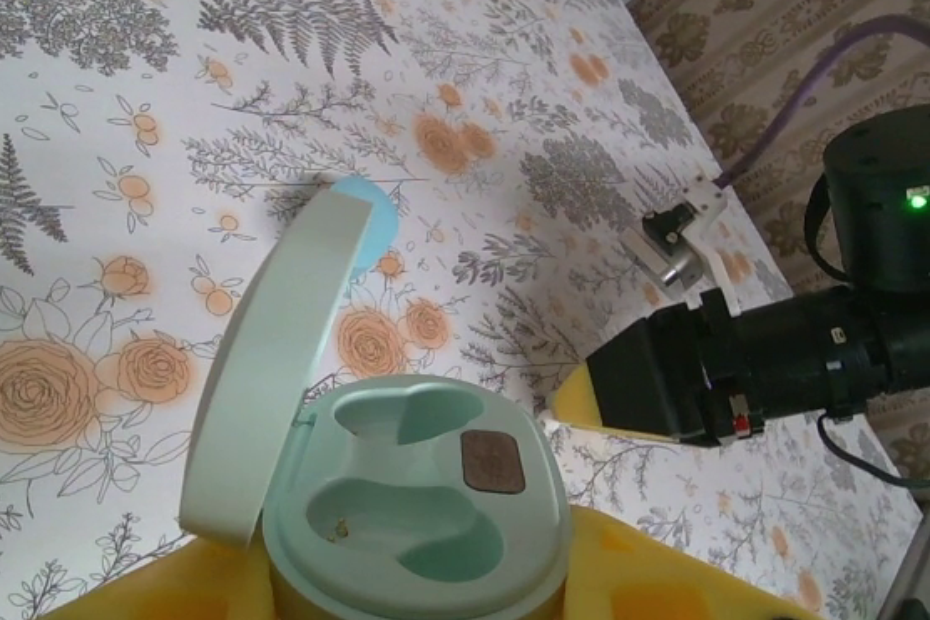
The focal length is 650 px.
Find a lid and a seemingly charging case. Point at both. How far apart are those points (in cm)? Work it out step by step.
Lid: at (276, 333), depth ≈ 6.6 cm
Seemingly charging case: at (407, 495), depth ≈ 8.3 cm
Gap in the image plane ≈ 2.5 cm
Depth gap = 8.3 - 6.6 = 1.7 cm
Straight-line distance = √(gap in the image plane² + depth gap²) = √(2.5² + 1.7²) = 3.0 cm
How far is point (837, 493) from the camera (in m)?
0.56
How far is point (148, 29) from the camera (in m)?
0.32
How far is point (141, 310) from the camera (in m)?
0.26
